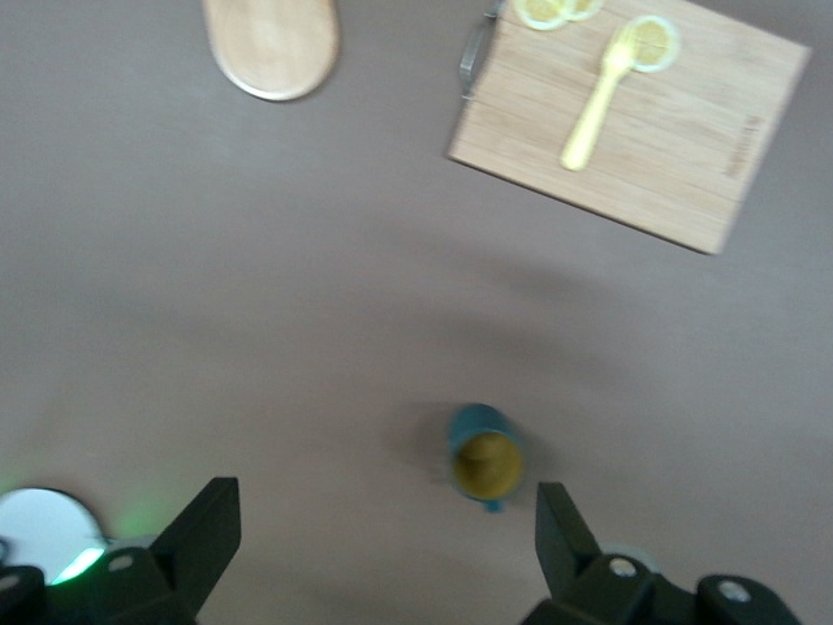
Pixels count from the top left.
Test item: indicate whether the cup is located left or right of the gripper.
right
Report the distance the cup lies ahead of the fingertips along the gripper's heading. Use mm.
405 mm
